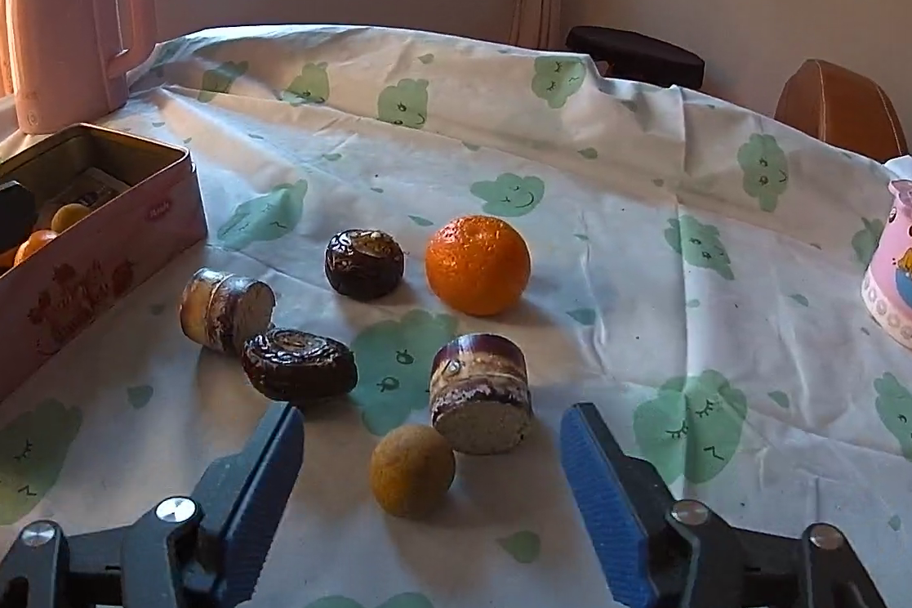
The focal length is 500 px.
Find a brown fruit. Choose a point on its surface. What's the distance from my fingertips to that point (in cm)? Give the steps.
Where the fingertips would meet: at (432, 417), depth ≈ 12.9 cm
Brown fruit: at (411, 467), depth ≈ 13.8 cm
Ahead = object depth - fingertip depth = 13.8 - 12.9 = 0.9 cm
Right of the fingertips ≈ -0.6 cm
Down from the fingertips ≈ 1.8 cm
Total distance = sqrt(ahead^2 + right^2 + down^2) = sqrt(0.9^2 + (-0.6)^2 + 1.8^2) = 2.1 cm
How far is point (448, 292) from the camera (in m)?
0.214
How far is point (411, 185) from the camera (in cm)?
31.2
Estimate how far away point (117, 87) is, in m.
0.425
